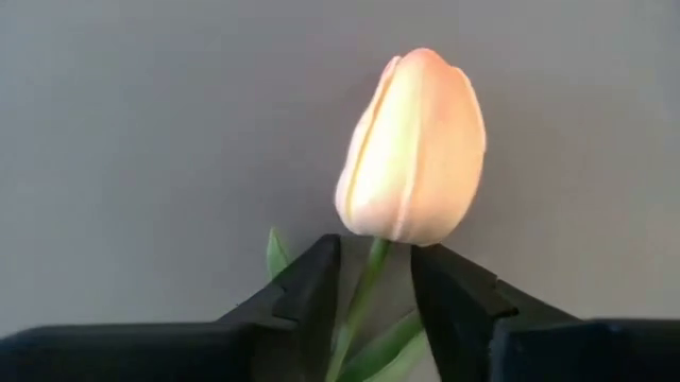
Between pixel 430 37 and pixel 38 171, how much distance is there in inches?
4.02

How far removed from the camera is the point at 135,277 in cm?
9.3

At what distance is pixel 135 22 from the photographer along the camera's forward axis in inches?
3.04

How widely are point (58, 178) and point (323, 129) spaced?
0.215 ft

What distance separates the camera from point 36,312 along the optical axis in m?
0.090

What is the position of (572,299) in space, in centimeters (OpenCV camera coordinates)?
(8.1, 3.9, 12.4)

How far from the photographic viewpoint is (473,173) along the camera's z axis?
84 millimetres

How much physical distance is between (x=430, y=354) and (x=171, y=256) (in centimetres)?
8.3

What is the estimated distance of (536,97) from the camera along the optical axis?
0.099m

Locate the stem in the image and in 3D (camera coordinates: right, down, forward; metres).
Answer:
(361, 302), at (0.004, 0.033, 0.102)

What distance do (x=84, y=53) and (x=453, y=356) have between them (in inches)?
4.19

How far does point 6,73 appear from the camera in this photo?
0.246 feet

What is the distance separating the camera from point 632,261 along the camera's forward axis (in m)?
0.124

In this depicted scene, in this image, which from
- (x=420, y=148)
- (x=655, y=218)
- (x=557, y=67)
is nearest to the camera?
(x=420, y=148)

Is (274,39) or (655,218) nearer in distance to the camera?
(274,39)

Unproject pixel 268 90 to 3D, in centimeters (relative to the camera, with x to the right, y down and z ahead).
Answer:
(-2.0, -2.5, 8.6)

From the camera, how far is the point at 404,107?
0.078m

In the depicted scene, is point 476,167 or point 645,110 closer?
point 476,167
